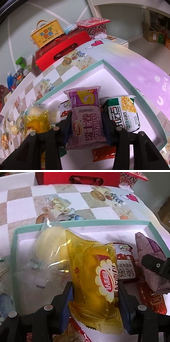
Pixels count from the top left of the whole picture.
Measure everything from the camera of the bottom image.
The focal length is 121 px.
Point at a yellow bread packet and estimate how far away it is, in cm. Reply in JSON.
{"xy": [94, 286], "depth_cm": 9.6}
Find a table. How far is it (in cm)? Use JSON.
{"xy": [19, 205], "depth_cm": 20.5}
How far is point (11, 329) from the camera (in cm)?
4.9
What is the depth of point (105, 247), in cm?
11.8
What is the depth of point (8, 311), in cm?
11.7
